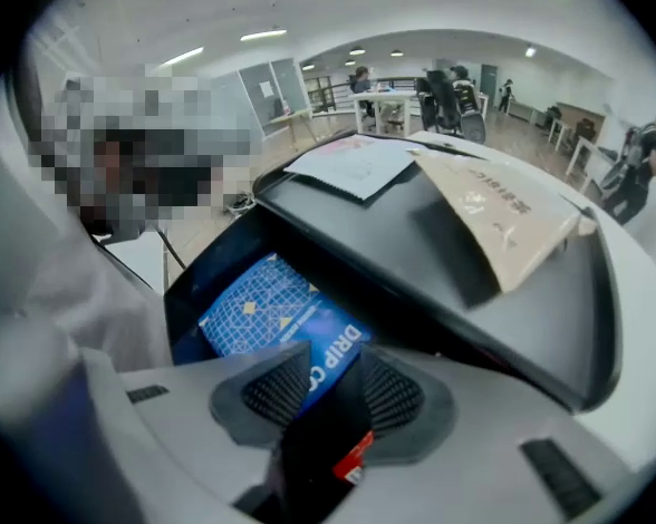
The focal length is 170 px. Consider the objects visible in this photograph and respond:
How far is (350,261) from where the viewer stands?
75mm

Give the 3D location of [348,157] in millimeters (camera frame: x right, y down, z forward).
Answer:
(15, -81, 117)

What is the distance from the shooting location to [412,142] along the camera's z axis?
0.124 meters

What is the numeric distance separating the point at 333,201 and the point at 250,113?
5.437 m

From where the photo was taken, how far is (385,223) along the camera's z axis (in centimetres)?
8.0

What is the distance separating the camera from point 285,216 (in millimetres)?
104

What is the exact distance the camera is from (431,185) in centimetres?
9.0

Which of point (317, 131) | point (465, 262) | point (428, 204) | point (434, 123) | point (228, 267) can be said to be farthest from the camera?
point (317, 131)

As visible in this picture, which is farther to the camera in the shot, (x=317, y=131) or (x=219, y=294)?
(x=317, y=131)

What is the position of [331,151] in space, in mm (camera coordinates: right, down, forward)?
(2, -94, 127)

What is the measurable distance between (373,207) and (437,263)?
4.6 centimetres

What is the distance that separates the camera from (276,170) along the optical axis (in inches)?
5.24

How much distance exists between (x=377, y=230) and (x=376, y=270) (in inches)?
0.88

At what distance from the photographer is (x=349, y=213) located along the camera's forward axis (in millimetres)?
90

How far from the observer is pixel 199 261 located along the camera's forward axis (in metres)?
0.131

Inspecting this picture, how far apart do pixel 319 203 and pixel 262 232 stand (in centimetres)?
7.8

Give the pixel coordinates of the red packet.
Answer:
[356,452]

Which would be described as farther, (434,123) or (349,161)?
(434,123)
